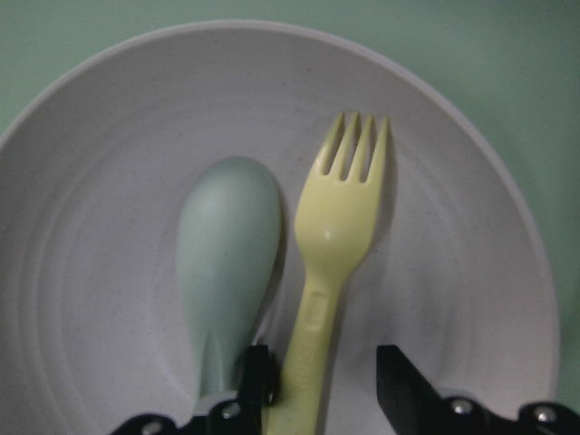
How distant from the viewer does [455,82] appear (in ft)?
0.467

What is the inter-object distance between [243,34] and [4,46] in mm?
107

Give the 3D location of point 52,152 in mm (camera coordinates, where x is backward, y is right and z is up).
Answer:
(-140, -80, 22)

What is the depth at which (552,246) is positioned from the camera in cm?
14.0

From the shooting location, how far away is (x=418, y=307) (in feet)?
0.472

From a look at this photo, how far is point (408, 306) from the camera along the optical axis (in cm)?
14.5

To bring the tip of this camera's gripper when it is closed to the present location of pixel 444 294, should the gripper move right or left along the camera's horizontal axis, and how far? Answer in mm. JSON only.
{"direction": "right", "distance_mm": 39}

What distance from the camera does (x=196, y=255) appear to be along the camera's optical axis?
0.140m

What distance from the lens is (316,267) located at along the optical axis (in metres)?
0.137

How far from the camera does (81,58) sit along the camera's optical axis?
0.524ft

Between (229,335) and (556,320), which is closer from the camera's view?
(556,320)

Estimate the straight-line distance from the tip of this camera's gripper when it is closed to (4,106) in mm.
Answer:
161

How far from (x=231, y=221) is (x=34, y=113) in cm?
7.0

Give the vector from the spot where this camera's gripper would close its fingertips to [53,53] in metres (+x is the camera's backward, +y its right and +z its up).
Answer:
(-0.001, -0.103, 0.122)

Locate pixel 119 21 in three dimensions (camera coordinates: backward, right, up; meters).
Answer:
(-0.157, -0.065, 0.074)

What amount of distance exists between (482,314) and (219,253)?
0.086 m

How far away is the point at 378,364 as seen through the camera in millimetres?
146

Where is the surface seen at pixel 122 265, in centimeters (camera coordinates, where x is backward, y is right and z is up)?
(-15.8, -6.3, -1.8)

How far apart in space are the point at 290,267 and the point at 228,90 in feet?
0.211

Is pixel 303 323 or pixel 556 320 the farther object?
pixel 303 323

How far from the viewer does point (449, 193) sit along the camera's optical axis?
13.1 cm

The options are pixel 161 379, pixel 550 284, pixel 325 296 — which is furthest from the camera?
pixel 161 379

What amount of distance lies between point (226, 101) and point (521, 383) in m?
0.128

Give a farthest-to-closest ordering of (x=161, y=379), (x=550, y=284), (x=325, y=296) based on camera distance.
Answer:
(x=161, y=379)
(x=325, y=296)
(x=550, y=284)

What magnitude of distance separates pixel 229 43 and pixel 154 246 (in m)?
0.078
